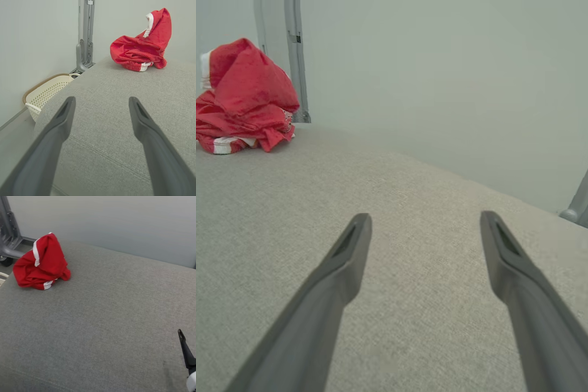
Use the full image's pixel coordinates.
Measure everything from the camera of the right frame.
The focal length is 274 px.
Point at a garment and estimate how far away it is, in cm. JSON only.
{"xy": [238, 100], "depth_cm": 38.4}
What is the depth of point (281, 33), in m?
0.925
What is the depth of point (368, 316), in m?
0.217
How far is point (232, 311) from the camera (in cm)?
21.2
